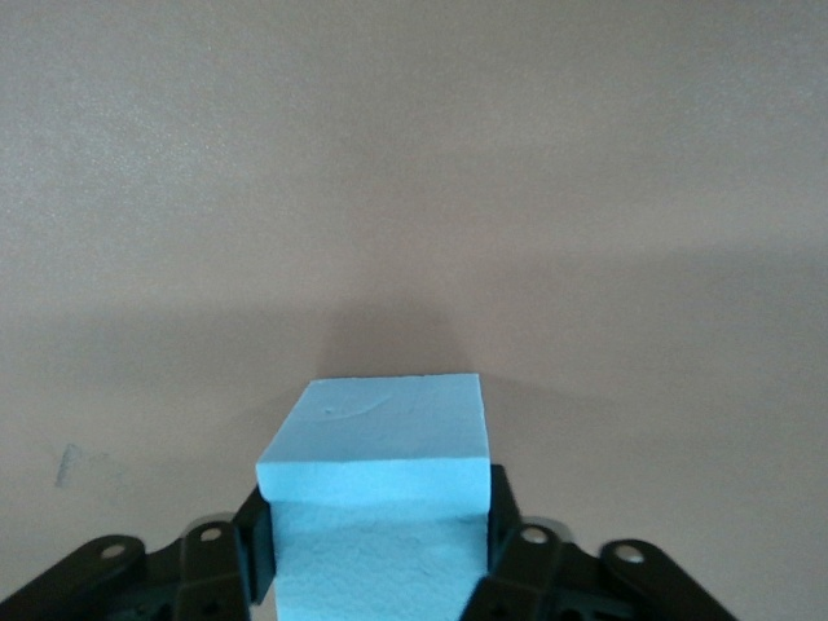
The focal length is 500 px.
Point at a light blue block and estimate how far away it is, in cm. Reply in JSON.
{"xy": [375, 484], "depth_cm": 12.1}
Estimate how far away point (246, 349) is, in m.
0.181
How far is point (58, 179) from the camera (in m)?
0.171
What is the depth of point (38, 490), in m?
0.196
